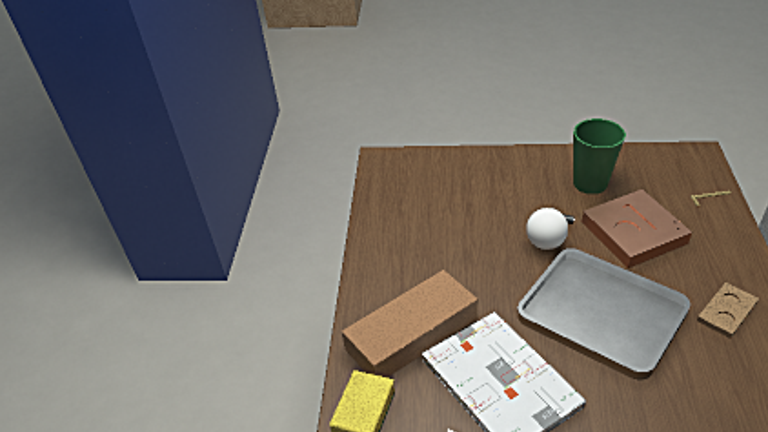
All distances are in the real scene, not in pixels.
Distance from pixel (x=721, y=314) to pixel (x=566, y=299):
22.3cm
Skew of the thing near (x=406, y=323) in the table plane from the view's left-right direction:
36 degrees
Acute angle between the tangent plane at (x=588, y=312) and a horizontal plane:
0 degrees
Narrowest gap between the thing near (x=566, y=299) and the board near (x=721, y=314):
1.5cm
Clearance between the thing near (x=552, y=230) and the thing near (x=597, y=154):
11.6cm
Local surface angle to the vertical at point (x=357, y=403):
90 degrees
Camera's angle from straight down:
49 degrees
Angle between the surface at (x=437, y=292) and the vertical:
90 degrees
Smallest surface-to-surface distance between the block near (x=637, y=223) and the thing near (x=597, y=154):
4.5cm
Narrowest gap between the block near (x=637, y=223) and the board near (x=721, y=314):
9.9cm
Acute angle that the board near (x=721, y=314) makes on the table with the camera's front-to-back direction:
48 degrees
